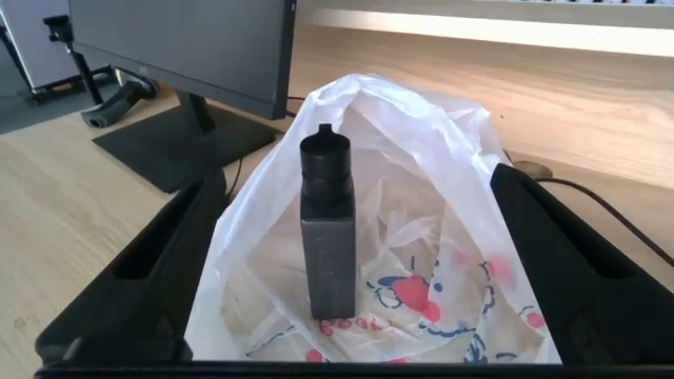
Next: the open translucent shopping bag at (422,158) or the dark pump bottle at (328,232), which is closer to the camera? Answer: The closer one is the dark pump bottle.
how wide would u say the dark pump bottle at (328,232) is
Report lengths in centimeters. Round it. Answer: Just about 3 centimeters.
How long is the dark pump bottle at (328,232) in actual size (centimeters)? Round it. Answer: Somewhere around 14 centimeters.
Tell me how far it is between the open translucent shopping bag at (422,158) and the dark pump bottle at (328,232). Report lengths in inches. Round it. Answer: That's roughly 5 inches.
